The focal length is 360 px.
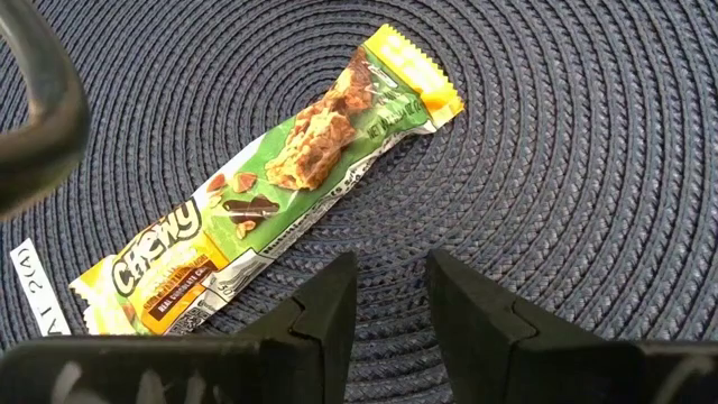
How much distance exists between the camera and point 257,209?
0.367ft

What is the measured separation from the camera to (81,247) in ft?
0.438

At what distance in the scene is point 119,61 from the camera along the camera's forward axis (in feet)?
0.499

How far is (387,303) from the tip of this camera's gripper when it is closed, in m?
0.011

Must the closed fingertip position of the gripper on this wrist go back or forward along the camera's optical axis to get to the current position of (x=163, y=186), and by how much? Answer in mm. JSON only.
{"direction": "forward", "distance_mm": 25}

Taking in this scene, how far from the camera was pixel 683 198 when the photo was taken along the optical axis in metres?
0.103

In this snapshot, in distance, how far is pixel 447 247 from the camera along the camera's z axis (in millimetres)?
112

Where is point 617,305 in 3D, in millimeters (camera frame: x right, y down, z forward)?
(71, 28, 99)

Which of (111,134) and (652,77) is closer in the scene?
(652,77)

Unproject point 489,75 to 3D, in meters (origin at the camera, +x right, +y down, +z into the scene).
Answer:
(0.043, -0.044, 0.122)

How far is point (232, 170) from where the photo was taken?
0.115 meters

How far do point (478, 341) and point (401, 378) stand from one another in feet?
0.143

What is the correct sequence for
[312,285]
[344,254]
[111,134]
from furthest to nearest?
1. [111,134]
2. [344,254]
3. [312,285]

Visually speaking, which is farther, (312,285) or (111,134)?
(111,134)

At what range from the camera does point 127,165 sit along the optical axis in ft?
0.459

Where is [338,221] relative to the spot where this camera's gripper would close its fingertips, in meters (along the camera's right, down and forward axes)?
(-0.018, -0.014, 0.010)

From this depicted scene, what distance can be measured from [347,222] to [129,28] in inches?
5.17

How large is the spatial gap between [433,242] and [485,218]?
1.7 centimetres

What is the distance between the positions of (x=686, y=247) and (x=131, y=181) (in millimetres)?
184

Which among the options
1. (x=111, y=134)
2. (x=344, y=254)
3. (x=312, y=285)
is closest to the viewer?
(x=312, y=285)

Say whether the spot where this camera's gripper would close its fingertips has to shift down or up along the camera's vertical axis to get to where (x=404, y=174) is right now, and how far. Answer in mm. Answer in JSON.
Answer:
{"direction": "up", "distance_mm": 29}

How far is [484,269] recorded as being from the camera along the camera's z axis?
0.355 feet

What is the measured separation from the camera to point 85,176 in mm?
141

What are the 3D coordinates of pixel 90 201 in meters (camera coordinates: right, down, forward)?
(-0.104, -0.002, 0.138)

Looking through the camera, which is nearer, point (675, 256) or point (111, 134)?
point (675, 256)

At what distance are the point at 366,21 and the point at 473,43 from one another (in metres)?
0.041

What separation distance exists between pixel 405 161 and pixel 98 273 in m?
0.110
